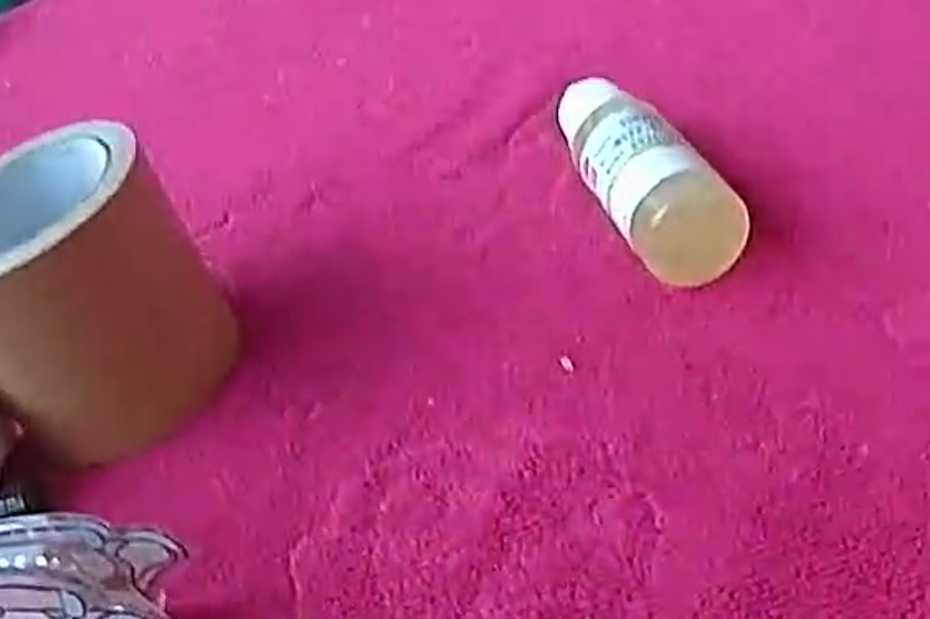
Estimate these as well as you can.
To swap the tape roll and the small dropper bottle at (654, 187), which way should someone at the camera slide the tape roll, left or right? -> right
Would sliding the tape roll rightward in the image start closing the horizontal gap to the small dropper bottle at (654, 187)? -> yes
